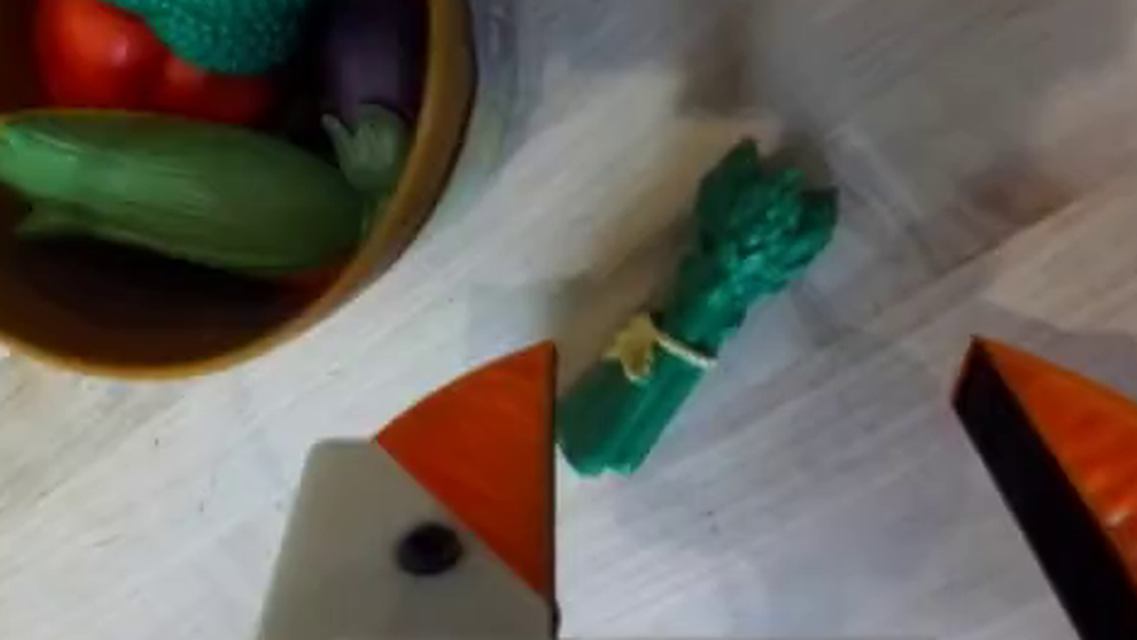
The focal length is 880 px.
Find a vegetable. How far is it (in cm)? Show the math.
Location: (200, 192)
Edge pixels: (151, 249), (173, 120)
Span in pixels = √((173 − 151)² + (249 − 120)²) = 131 px
Actual span ≈ 2.9 cm
Distance = focal length × actual span ÷ span in pixels = 880 × 2.9 ÷ 131 = 19.5 cm
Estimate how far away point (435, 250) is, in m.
0.261
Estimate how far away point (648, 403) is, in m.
0.234
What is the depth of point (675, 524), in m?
0.263
